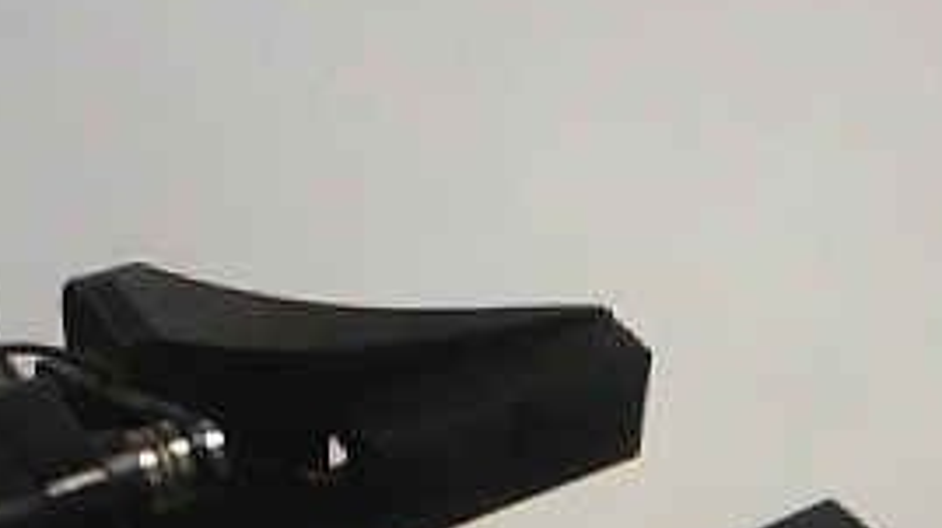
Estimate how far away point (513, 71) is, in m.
0.814
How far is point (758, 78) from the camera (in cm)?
81.5
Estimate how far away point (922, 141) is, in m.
0.827
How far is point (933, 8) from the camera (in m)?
0.803
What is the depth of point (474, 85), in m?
0.818
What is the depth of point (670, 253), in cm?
85.4
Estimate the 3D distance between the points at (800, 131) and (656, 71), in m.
0.074
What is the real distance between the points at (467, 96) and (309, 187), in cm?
9.0
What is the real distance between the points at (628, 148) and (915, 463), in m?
0.219
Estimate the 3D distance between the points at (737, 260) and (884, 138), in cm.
9.3
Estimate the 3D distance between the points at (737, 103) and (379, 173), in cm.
17.6
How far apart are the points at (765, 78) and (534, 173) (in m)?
0.120
